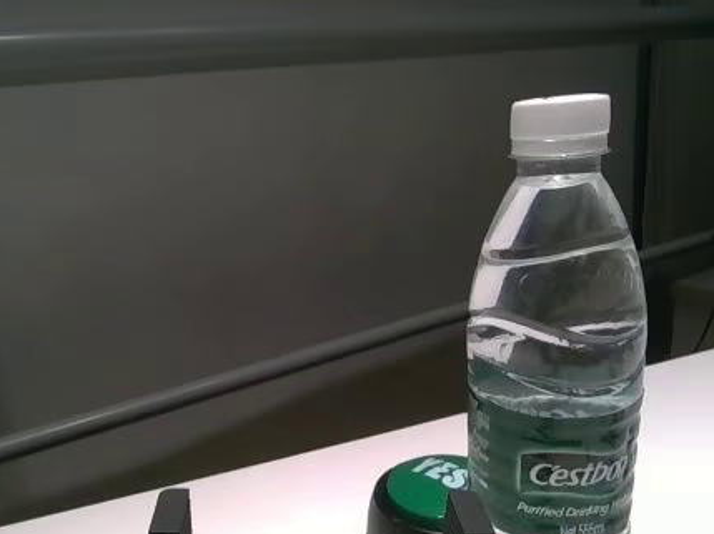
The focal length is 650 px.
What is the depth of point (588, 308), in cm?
20.9
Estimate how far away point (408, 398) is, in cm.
105.7
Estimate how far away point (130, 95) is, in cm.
76.6
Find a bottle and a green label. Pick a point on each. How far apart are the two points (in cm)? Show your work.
Bottle: at (558, 320), depth ≈ 21.1 cm
Green label: at (553, 478), depth ≈ 22.6 cm
Difference in the image plane ≈ 5.5 cm
Depth difference = 22.6 - 21.1 = 1.5 cm
Distance = √(difference in the image plane² + depth difference²) = √(5.5² + 1.5²) = 5.7 cm
